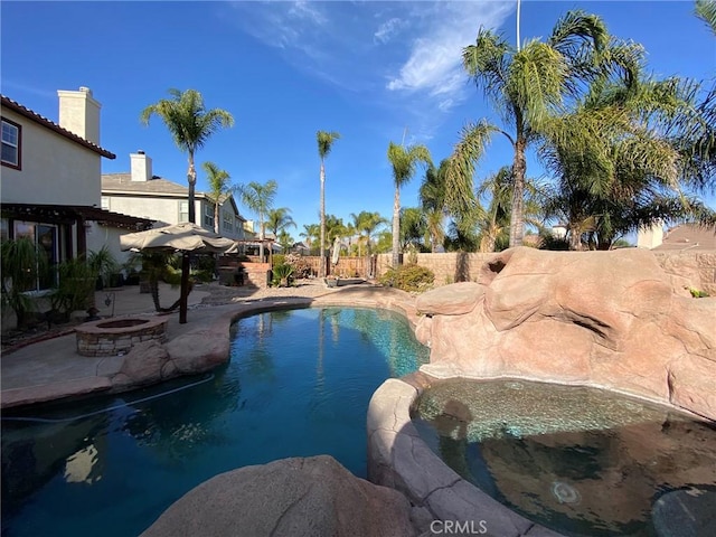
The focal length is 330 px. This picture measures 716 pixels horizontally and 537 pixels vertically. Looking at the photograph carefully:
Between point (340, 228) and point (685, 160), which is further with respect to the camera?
point (340, 228)

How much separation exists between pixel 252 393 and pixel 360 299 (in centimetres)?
848

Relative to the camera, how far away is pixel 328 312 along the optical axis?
12.6 meters

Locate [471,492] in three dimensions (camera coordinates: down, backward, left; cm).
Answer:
(180, -268, -91)

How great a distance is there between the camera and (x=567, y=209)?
12.9m

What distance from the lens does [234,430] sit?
4629mm

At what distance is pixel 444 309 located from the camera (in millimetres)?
6781

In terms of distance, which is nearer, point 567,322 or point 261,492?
point 261,492

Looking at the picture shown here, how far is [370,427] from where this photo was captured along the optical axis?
3.74m

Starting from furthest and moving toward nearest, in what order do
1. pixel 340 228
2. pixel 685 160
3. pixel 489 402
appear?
pixel 340 228 > pixel 685 160 > pixel 489 402

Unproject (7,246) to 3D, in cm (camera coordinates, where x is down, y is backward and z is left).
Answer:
(-44, -677, 712)

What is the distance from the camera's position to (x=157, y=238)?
773 centimetres

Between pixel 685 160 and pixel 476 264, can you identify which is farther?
pixel 476 264

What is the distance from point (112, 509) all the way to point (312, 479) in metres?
2.79

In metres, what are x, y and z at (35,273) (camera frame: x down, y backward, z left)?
(0.11, -7.11, 6.88)

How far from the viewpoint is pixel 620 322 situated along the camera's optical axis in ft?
18.1

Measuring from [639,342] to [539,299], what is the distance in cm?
162

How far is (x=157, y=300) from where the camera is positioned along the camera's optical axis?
9211mm

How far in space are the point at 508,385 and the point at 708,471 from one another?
2.49 metres

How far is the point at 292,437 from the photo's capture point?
4453 mm

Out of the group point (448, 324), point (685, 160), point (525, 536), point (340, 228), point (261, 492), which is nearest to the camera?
point (261, 492)

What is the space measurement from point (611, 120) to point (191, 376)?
38.7ft

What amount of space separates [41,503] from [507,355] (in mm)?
6630
